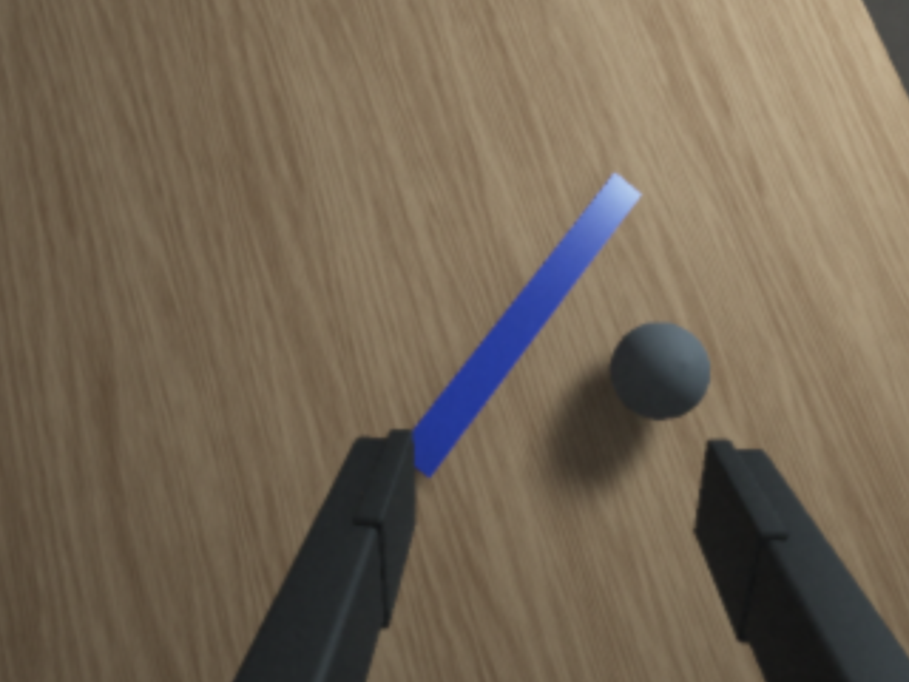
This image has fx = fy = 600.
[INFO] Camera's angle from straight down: 15 degrees
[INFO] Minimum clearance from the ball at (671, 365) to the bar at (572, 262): 3.2cm
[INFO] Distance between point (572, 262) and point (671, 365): 7.1cm
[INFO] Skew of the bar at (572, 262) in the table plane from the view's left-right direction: 52 degrees
